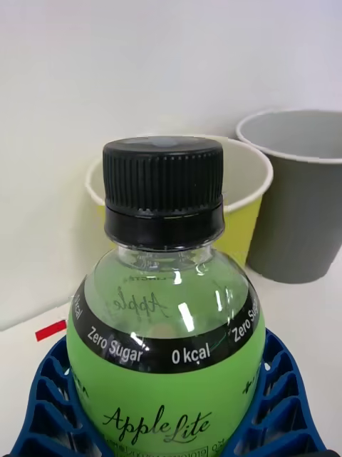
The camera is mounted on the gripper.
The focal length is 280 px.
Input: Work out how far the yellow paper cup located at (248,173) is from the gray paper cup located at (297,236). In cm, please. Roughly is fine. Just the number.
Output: 12
